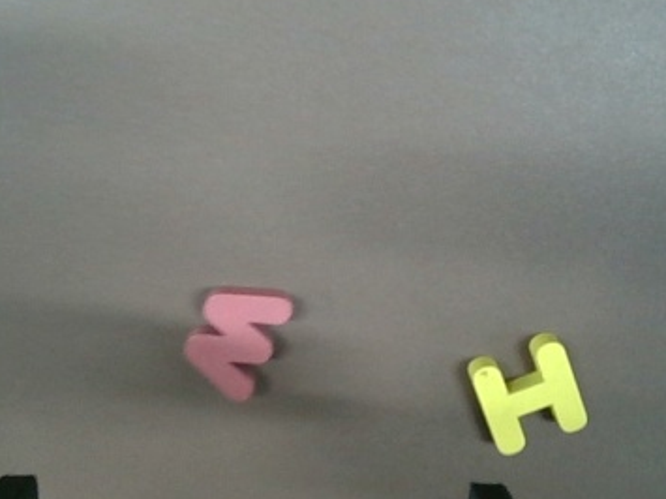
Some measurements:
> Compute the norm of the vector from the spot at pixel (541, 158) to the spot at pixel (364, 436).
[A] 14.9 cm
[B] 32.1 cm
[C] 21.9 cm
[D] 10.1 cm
[D] 10.1 cm
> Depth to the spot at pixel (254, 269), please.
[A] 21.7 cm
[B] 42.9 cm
[A] 21.7 cm
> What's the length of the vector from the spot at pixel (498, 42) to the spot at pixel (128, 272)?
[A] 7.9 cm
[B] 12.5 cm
[B] 12.5 cm
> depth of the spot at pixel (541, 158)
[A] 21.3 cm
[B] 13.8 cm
[A] 21.3 cm
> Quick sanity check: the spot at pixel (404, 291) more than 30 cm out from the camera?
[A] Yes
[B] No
[B] No
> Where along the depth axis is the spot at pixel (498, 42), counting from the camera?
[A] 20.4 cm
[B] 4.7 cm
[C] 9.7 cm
[A] 20.4 cm
